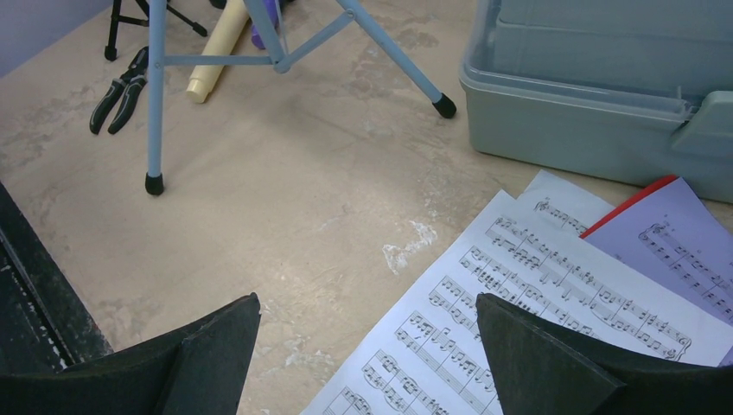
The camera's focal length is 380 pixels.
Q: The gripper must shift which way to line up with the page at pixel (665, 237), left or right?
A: right
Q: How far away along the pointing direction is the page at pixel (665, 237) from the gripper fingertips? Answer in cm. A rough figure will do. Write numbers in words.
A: fourteen centimetres
